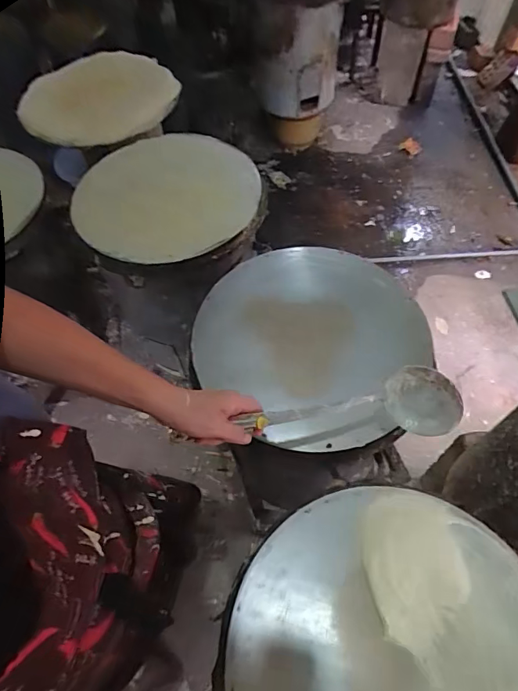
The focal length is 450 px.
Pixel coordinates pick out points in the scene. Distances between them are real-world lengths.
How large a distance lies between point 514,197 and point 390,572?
207.8cm

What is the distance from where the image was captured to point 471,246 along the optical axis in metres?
1.95

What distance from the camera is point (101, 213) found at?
93.6 cm

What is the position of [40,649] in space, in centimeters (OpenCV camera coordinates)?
(-11.7, 16.3, 24.1)

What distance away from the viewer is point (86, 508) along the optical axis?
1.102ft

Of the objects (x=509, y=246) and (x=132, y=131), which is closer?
(x=132, y=131)

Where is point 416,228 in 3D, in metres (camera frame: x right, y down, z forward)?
(0.711, -0.530, 2.031)

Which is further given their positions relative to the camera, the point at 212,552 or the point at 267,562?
the point at 212,552

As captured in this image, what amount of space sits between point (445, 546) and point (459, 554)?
18 mm

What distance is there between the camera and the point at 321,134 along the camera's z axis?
7.631 ft

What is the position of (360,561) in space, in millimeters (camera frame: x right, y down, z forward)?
(128, 272, 565)

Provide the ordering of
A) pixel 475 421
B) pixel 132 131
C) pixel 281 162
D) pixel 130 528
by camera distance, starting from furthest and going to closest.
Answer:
pixel 281 162 → pixel 475 421 → pixel 132 131 → pixel 130 528

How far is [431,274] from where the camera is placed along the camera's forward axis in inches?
73.94

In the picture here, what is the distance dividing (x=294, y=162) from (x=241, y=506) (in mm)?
1757

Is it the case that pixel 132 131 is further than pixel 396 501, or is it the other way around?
pixel 132 131

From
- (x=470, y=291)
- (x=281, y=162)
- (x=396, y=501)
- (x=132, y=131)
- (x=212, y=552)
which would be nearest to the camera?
(x=396, y=501)

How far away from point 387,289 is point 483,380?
3.422ft

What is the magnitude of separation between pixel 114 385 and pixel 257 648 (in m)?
0.35

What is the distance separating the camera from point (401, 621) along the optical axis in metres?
0.53

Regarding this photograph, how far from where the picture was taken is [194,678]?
118.0 centimetres

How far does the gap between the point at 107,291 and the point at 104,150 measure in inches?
19.18

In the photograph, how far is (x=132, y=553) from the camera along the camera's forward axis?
1.681 ft

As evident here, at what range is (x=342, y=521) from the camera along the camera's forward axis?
59.3cm
